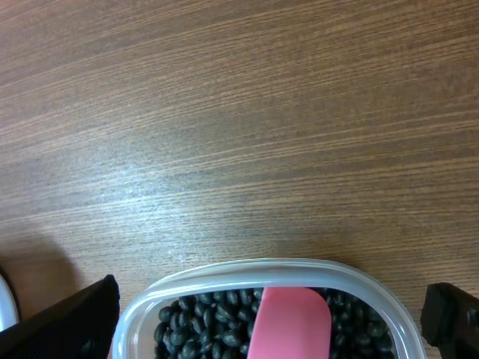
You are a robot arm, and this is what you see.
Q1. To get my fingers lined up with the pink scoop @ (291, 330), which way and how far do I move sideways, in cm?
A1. right: 0.7

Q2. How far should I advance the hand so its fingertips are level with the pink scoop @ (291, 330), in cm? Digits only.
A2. 3.3

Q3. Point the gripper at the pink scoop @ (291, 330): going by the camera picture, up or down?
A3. down

